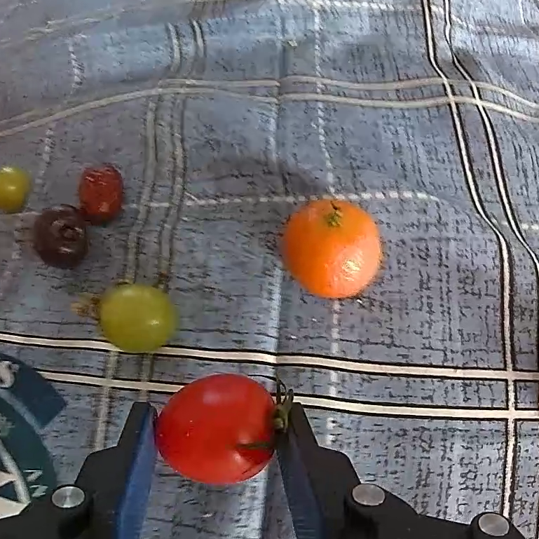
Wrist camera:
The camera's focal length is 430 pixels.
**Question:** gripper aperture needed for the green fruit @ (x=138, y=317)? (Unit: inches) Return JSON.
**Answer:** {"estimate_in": 1.1}

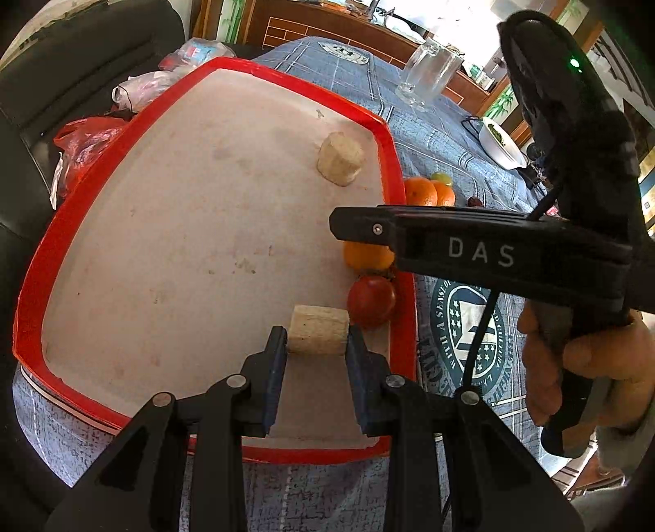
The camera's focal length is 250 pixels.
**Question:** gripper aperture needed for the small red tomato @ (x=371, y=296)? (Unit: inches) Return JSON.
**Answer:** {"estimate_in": 1.1}

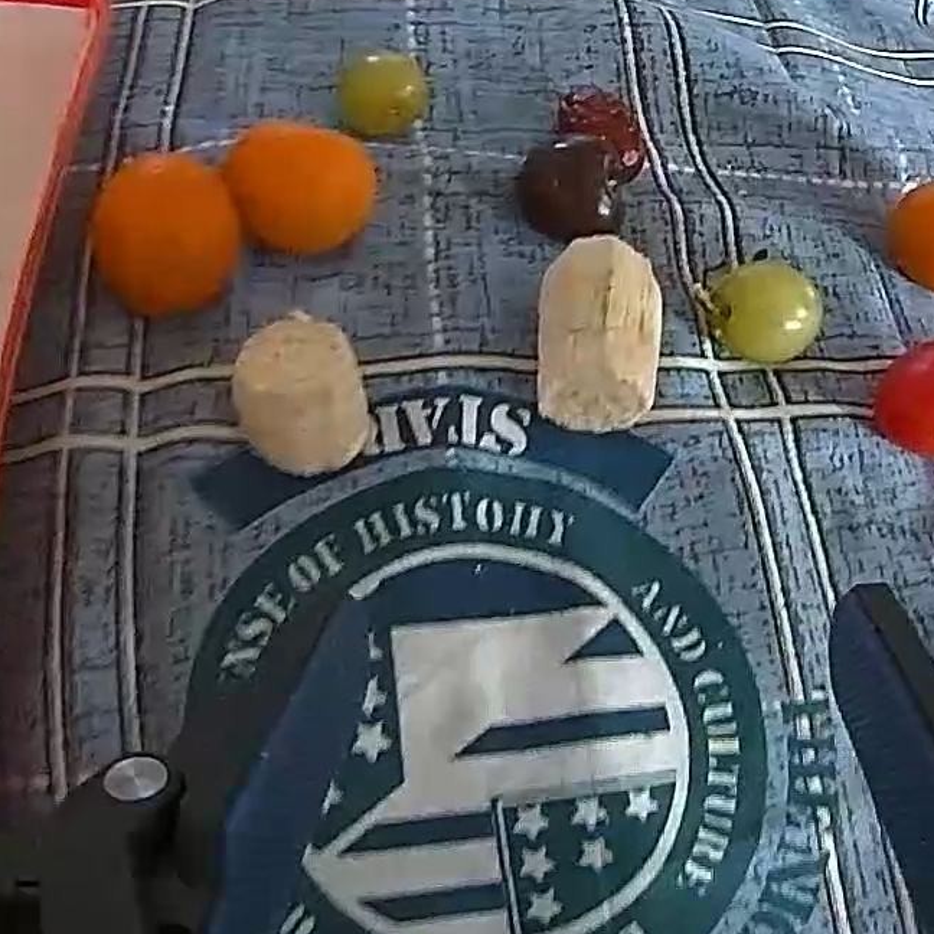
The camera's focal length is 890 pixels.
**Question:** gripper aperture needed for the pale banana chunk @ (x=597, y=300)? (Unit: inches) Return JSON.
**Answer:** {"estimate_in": 1.1}

